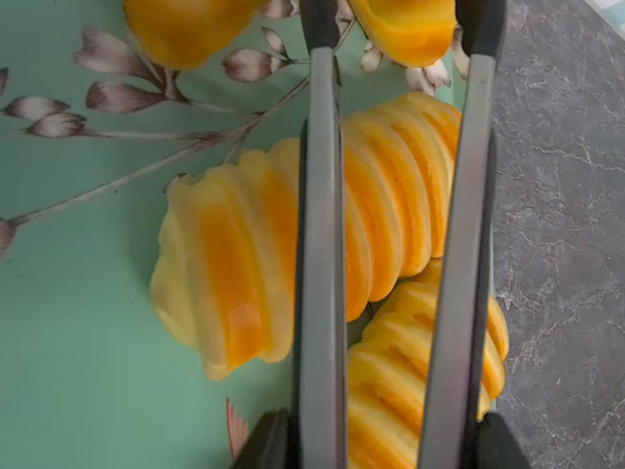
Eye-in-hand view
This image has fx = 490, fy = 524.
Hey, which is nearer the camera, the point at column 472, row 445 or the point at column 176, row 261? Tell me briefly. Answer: The closer one is the point at column 472, row 445.
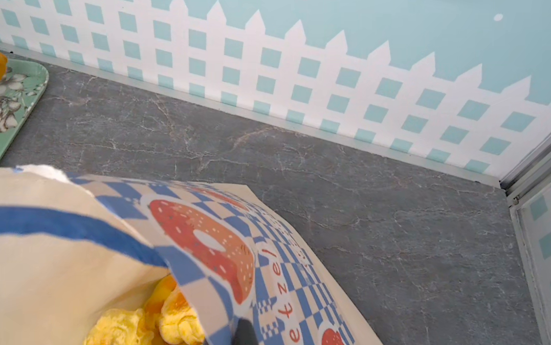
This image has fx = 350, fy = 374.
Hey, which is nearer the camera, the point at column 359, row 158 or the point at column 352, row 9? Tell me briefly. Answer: The closer one is the point at column 352, row 9.
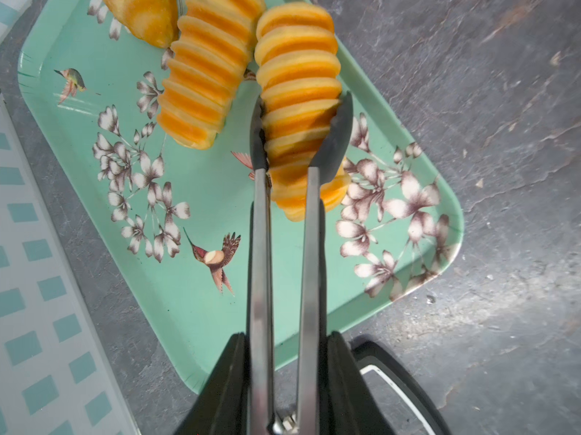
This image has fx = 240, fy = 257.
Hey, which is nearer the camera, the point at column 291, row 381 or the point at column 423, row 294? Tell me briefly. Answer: The closer one is the point at column 423, row 294.
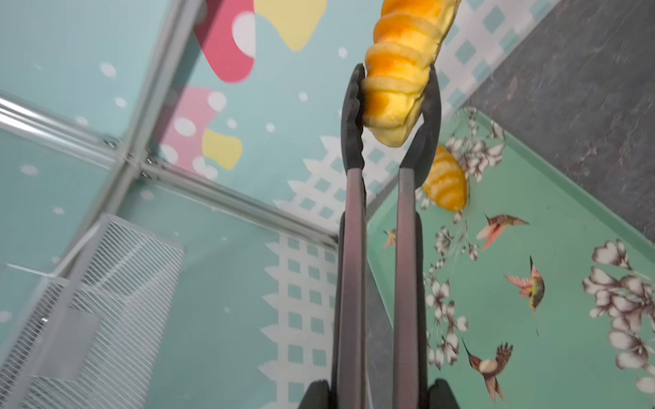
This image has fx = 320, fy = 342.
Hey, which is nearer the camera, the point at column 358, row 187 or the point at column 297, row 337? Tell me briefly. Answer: The closer one is the point at column 358, row 187.
